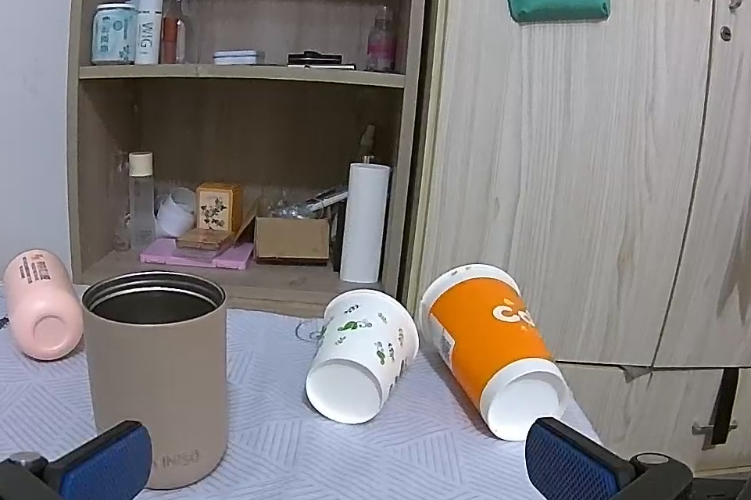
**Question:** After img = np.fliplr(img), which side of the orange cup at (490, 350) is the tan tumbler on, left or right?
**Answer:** right

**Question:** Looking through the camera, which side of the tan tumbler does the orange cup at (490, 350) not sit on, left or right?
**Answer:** left

